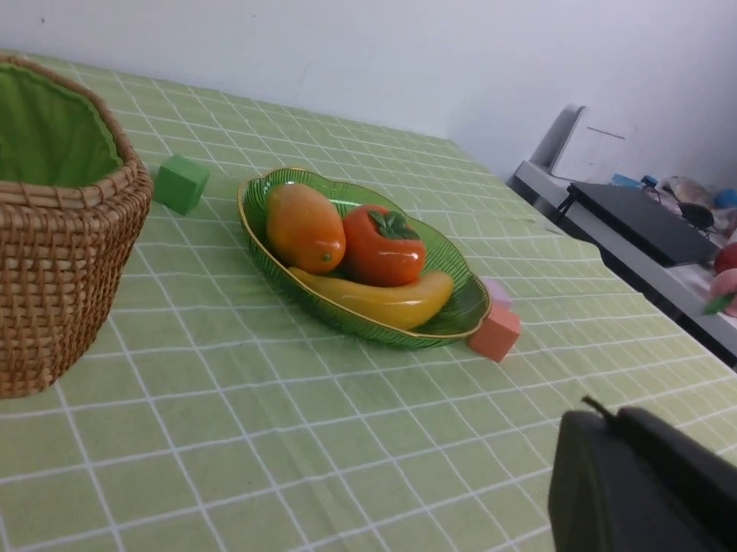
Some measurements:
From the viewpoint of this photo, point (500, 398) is 24.3 in away.
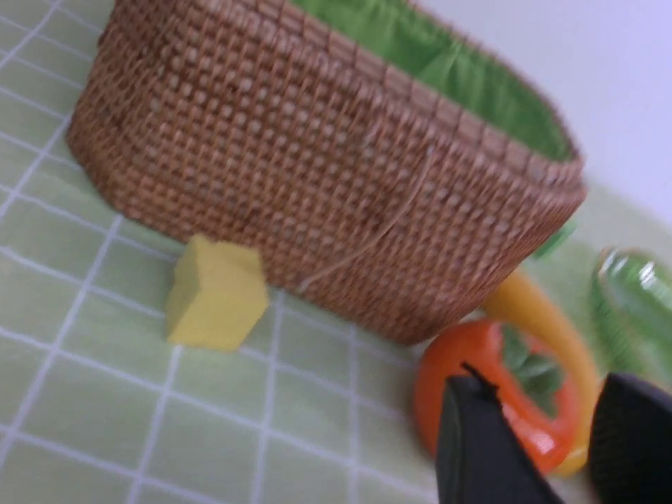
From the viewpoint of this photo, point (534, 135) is 16.0 in away.
